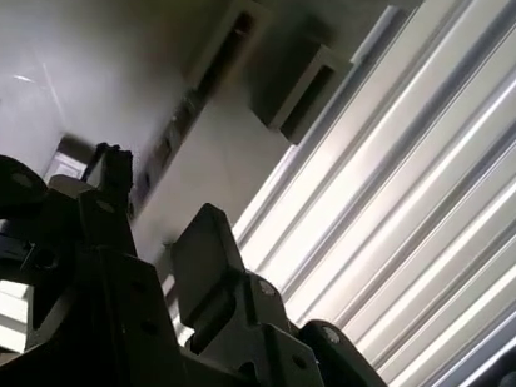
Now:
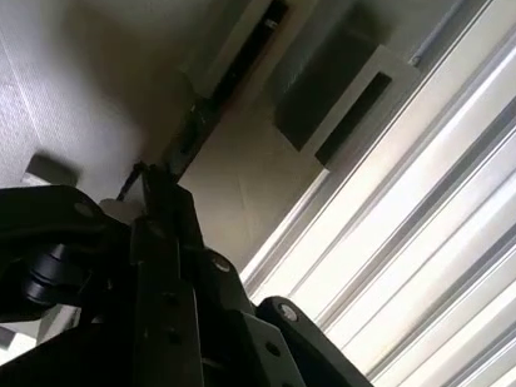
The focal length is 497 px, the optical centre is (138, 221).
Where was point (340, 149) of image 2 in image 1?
[298, 127]
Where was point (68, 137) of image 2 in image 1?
[88, 123]
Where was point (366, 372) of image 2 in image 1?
[341, 320]
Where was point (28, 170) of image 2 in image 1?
[58, 150]
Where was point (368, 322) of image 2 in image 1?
[339, 275]
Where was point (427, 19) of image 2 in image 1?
[365, 24]
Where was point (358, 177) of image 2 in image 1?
[322, 151]
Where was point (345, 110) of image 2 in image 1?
[300, 96]
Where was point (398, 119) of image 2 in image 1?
[350, 103]
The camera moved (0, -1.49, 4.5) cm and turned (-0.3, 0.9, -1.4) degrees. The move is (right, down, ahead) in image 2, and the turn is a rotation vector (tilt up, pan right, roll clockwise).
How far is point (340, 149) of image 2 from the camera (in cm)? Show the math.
In image 1: (298, 127)
Lens distortion: small
With the camera's turn undone = (298, 127) rotated by (0.3, -0.9, 1.4) degrees = (292, 129)
Parallax in x = 292 − 340 = -48 px
Pixels from centre = 292 − 138 = 154 px
Depth = (focal length × move right − pixels from centre × move ahead) ÷ parallax = (497 × 0 − 154 × 4.5) ÷ (-48) = (0 − 693) ÷ (-48) = -693 ÷ (-48) = 14.4 cm
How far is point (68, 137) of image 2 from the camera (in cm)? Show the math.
In image 1: (88, 123)
Lens distortion: small
With the camera's turn undone = (88, 123) rotated by (0.3, -0.9, 1.4) degrees = (82, 119)
Parallax in y = 119 − 137 = -18 px
Pixels from centre = 119 − 221 = -102 px
Depth = (focal length × move down − pixels from centre × move ahead) ÷ parallax = (497 × (-1.49) − (-102) × 4.5) ÷ (-18) = (-740.53 − (-459)) ÷ (-18) = -281.53 ÷ (-18) = 15.6 cm
